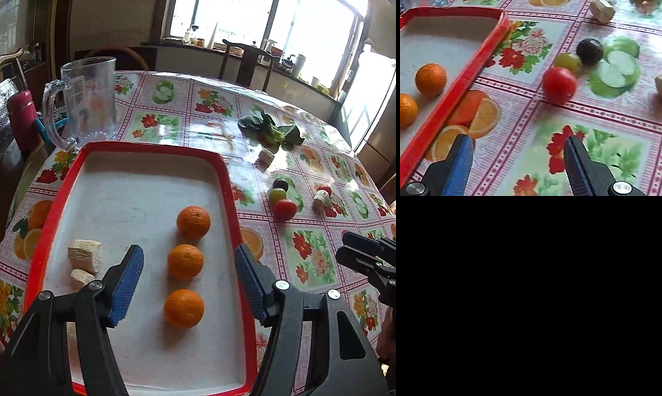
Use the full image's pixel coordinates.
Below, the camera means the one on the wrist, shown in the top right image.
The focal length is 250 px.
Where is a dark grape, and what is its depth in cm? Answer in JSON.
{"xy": [590, 51], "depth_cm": 23.4}
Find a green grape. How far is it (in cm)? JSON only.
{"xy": [568, 61], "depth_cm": 22.7}
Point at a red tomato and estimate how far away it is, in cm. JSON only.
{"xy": [559, 84], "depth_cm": 20.7}
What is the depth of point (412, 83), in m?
0.296
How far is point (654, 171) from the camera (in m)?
0.157
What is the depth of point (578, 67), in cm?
22.7
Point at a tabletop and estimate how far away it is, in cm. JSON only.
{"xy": [651, 146], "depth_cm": 17.0}
